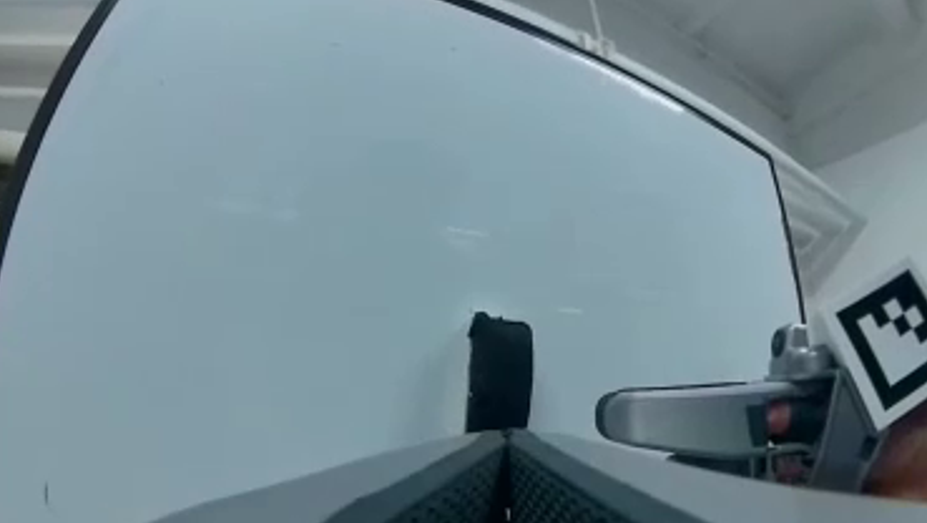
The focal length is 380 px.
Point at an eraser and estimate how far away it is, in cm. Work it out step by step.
Pixel: (496, 370)
Edges: (469, 371), (532, 374)
Apparent span = sqrt((532 - 469)**2 + (374 - 371)**2) = 63 px
Real span ~ 5.6 cm
Depth = focal length * real span / apparent span = 380 * 5.6 / 63 = 33.8 cm
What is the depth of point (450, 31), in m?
0.43
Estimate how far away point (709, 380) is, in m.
0.50
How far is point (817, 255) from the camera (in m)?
2.29
